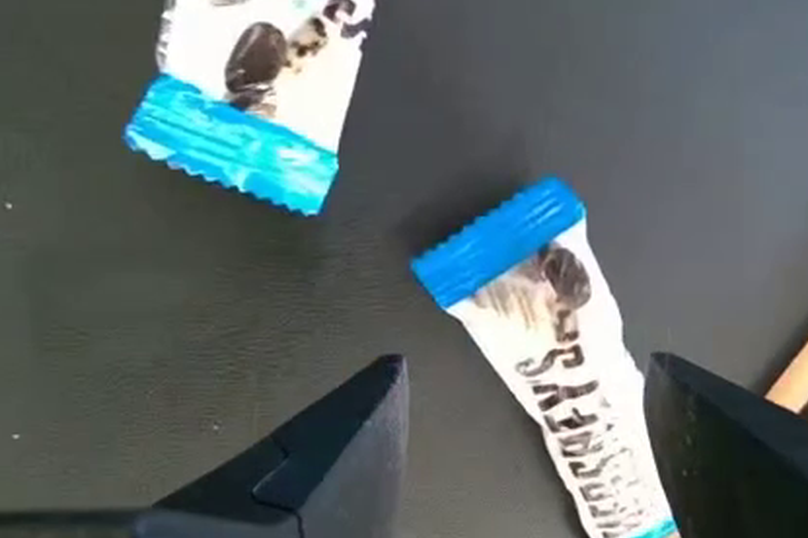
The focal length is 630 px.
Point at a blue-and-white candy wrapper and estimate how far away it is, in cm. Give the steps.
Location: (240, 115)
Opposite edges: (166, 10), (357, 70)
Apparent span = √((357 − 166)² + (70 − 10)²) = 200 px
True span ≈ 3.1 cm
Depth = focal length × true span / apparent span = 630 × 3.1 / 200 = 9.8 cm
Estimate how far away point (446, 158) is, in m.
0.124
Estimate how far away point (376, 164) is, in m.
0.120
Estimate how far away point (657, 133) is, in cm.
13.7
